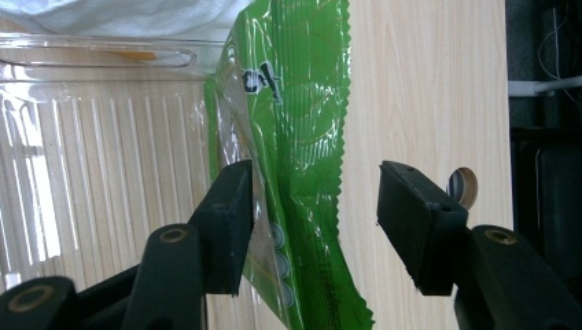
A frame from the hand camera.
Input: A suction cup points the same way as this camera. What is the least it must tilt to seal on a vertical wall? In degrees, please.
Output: 67
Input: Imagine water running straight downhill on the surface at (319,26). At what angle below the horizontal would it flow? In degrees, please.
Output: 33
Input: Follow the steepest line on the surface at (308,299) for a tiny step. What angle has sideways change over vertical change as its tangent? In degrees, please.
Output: 31
